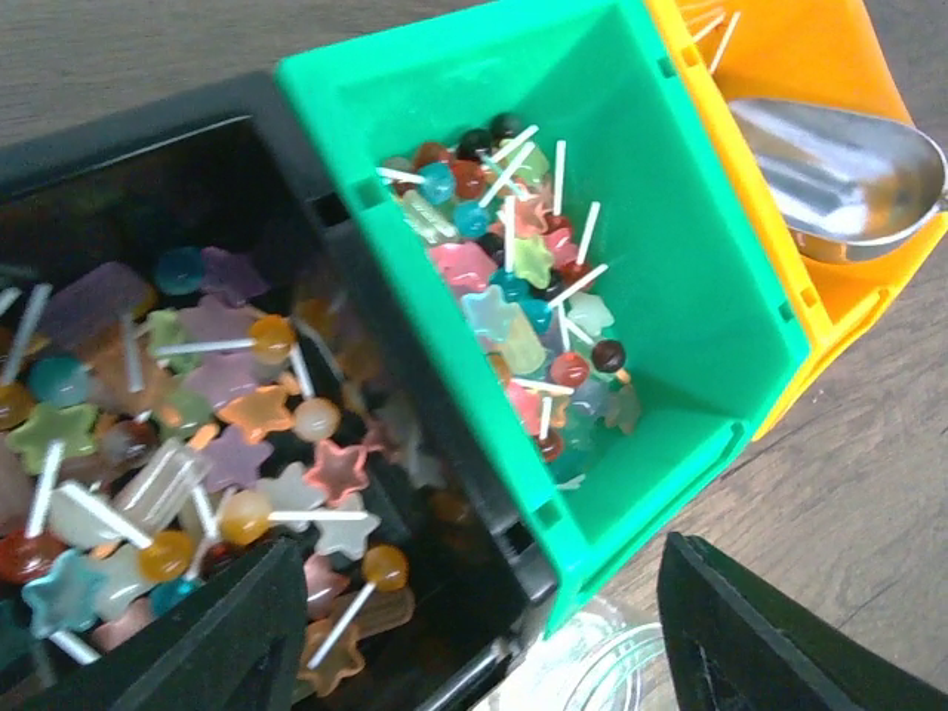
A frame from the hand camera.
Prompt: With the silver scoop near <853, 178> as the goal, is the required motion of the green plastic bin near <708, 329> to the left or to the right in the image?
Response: right

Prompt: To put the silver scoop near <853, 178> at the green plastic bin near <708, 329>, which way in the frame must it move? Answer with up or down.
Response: down

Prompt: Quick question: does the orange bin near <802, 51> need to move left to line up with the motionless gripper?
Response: yes

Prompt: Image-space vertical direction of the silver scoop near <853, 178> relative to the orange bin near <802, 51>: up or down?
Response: down

